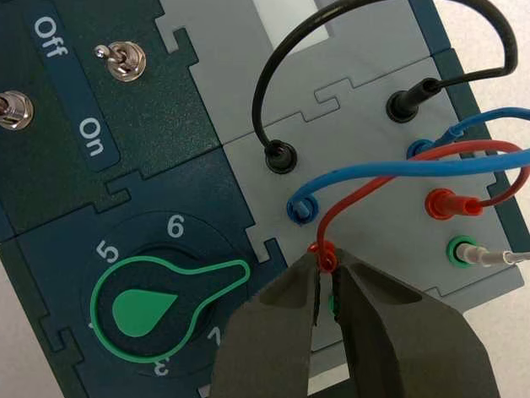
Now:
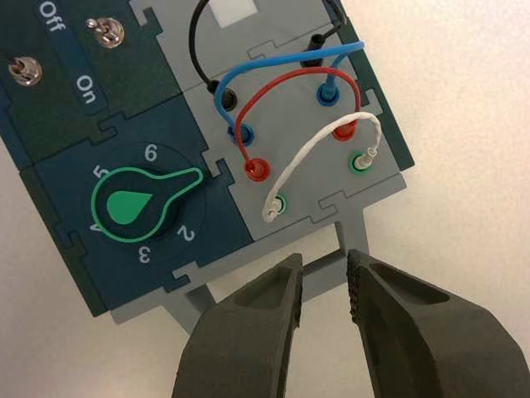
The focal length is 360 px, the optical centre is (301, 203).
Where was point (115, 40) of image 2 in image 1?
[133, 71]
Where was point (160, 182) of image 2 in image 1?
[189, 279]
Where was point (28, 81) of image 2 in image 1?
[14, 124]
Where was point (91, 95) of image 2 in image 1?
[98, 144]
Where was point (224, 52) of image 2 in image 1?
[281, 92]
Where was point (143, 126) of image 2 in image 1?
[167, 189]
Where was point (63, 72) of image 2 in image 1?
[62, 112]
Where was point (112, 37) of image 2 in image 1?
[130, 68]
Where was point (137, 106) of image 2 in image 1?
[160, 162]
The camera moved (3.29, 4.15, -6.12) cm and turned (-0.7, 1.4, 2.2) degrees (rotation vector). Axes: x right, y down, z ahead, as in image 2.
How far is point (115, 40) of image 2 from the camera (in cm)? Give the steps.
Same point in image 1: (133, 71)
Lens distortion: small
Corrected for the turn = (133, 71) rotated by (0.7, -1.4, -2.2) degrees = (116, 71)
Shift in y = 71 - 40 = 31 px
Pixels from centre = 71 - 203 = -132 px
Depth = (focal length * move down - pixels from centre * move ahead) / shift = (360 * 4.15 - (-132) * (-6.12)) / 31 = (1494 - 807.84) / 31 = 686.16 / 31 = 22.1 cm
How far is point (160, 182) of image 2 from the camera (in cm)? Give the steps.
Same point in image 1: (189, 279)
Lens distortion: small
Corrected for the turn = (189, 279) rotated by (0.7, -1.4, -2.2) degrees = (183, 279)
Shift in y = 279 - 182 = 97 px
Pixels from centre = 279 - 203 = 76 px
Depth = (focal length * move down - pixels from centre * move ahead) / shift = (360 * 4.15 - 76 * (-6.12)) / 97 = (1494 - (-465.12)) / 97 = 1959.12 / 97 = 20.2 cm
